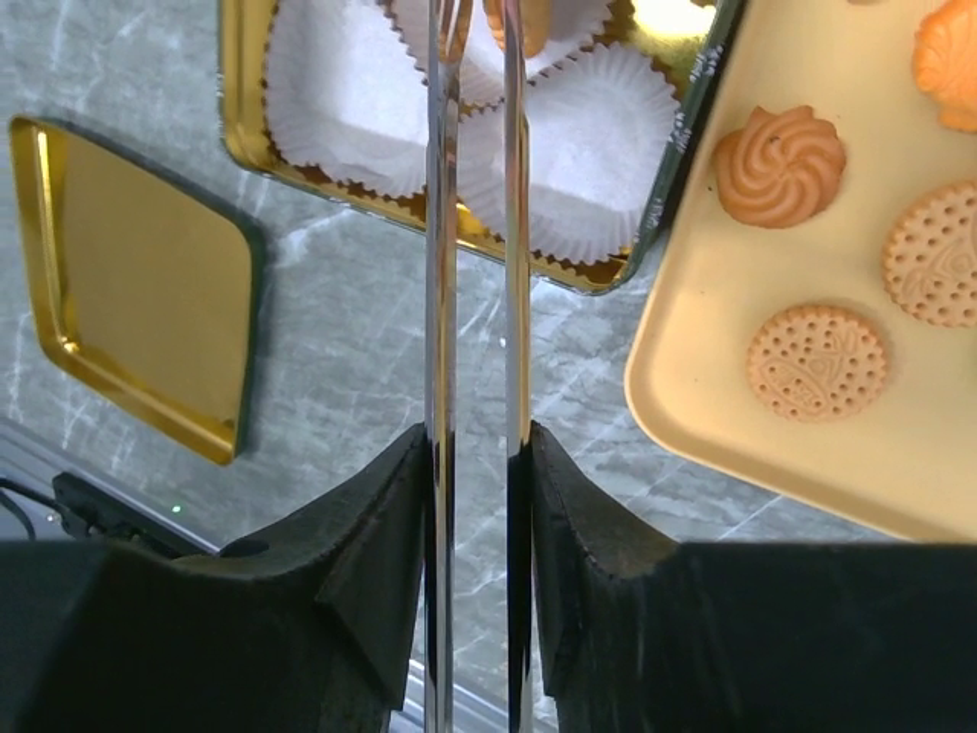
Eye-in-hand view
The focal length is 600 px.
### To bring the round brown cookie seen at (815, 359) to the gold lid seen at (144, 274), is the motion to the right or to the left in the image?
Left.

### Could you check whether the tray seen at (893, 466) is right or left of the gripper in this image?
Right.

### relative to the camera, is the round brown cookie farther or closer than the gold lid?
Closer.

